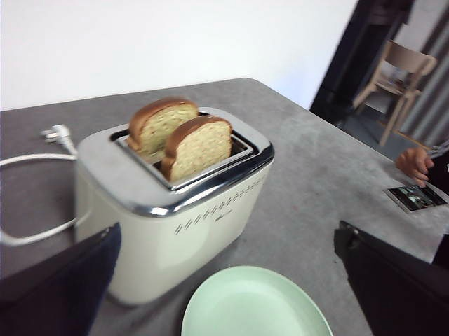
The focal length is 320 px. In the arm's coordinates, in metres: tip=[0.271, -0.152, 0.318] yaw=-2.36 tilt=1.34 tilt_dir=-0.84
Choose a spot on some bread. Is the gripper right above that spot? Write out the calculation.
Bread: at (199, 148)
Going straight down, the gripper lands: below the picture
Gap right in the picture ≈ -0.014 m
Gap up in the picture ≈ 0.235 m
Picture right, in the arm's axes = (cos(yaw), sin(yaw)) = (cos(-2.36), sin(-2.36)) = (-0.710, -0.704)
Picture up, in the arm's axes = (-sin(yaw), cos(yaw)) = (0.704, -0.710)
Move = gap right × picture right + gap up × picture up = -0.014 × (-0.710, -0.704) + 0.235 × (0.704, -0.710) = (0.175, -0.157) m
Goal = tip + move = (0.271, -0.152) + (0.175, -0.157) = (0.446, -0.309) m
Distance to move = √(0.175² + (-0.157)²) = 0.235 m
Lined up (within 0.02 m)? 0.235 ≥ 0.02, so no
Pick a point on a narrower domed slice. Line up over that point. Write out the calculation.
Narrower domed slice: at (161, 122)
Going straight down, the gripper lands: below the picture
Gap right in the picture ≈ -0.066 m
Gap up in the picture ≈ 0.261 m
Picture right, in the arm's axes = (cos(yaw), sin(yaw)) = (cos(-2.36), sin(-2.36)) = (-0.710, -0.704)
Picture up, in the arm's axes = (-sin(yaw), cos(yaw)) = (0.704, -0.710)
Move = gap right × picture right + gap up × picture up = -0.066 × (-0.710, -0.704) + 0.261 × (0.704, -0.710) = (0.231, -0.139) m
Goal = tip + move = (0.271, -0.152) + (0.231, -0.139) = (0.502, -0.291) m
Distance to move = √(0.231² + (-0.139)²) = 0.270 m
Already lined up (within 0.02 m)? 0.270 ≥ 0.02, so no
